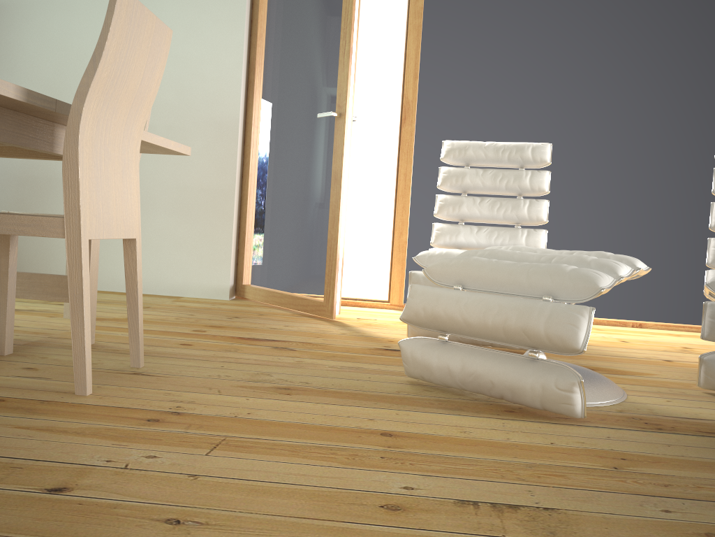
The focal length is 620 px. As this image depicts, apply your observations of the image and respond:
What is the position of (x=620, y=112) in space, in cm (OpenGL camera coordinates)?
(151, 79, -355)

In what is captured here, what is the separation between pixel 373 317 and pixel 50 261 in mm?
1971

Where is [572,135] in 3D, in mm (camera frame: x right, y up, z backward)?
(1240, 661, -3576)

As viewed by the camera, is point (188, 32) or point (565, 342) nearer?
point (565, 342)

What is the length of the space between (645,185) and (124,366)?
9.79ft

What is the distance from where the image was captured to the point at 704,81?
3514mm

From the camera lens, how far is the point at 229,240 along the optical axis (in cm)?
359

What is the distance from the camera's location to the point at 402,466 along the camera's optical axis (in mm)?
1214

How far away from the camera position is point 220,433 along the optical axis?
1.34m

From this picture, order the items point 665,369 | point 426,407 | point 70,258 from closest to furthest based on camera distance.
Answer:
point 70,258 < point 426,407 < point 665,369

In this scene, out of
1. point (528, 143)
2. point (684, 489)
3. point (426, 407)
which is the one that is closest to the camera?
point (684, 489)

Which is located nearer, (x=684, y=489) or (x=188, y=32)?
(x=684, y=489)

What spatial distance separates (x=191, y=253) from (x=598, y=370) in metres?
2.32

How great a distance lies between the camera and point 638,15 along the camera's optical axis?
11.6 feet

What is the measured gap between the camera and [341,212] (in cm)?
300

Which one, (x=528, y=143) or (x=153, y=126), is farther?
(x=153, y=126)

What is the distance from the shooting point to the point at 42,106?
5.31 ft

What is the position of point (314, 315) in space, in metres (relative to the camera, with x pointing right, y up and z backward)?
(-0.22, -0.34, -3.20)

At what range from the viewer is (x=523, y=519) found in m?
1.01

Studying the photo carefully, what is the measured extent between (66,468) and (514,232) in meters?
2.37

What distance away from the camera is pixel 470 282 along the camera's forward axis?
1.86 metres

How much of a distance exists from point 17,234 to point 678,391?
2.01m

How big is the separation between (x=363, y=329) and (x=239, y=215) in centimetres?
126
